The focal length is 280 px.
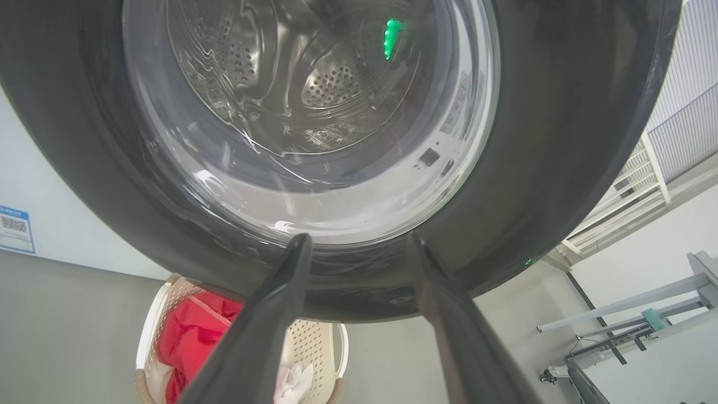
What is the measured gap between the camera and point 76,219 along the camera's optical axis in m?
0.292

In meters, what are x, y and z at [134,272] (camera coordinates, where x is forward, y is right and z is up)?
(0.362, -0.304, -0.110)

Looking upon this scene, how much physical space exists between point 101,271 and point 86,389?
198 millimetres

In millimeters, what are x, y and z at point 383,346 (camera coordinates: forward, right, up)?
(744, 68, -421)

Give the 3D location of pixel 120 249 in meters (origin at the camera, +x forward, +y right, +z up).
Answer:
(0.333, -0.298, -0.072)

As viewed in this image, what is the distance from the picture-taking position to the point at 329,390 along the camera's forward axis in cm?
46.1

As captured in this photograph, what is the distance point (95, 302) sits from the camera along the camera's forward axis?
1.268ft

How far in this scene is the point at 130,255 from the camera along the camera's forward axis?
344mm

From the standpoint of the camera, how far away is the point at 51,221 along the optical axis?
0.285 meters

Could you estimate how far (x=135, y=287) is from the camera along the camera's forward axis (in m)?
0.379

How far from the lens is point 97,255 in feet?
1.077

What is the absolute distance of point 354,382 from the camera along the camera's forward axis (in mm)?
620

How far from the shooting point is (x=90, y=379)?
384mm
